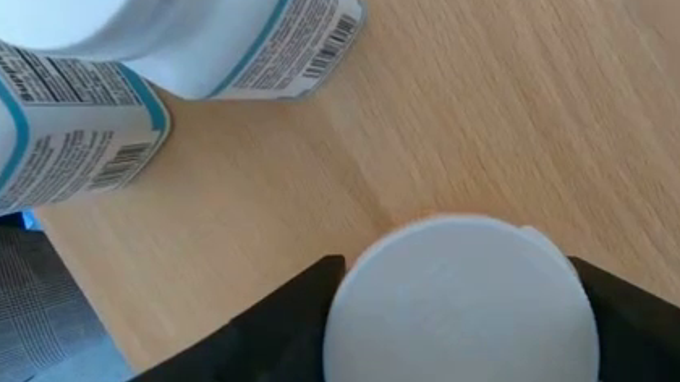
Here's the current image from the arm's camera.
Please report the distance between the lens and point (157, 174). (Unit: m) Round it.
I'd say 0.18 m.
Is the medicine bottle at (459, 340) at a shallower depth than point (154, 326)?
Yes.
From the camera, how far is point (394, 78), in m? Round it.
It's about 0.15 m away.
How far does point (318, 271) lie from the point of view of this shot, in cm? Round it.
About 9 cm from the camera.
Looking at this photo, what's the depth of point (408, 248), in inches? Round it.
Estimated at 3 in.
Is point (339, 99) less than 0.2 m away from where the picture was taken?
Yes.
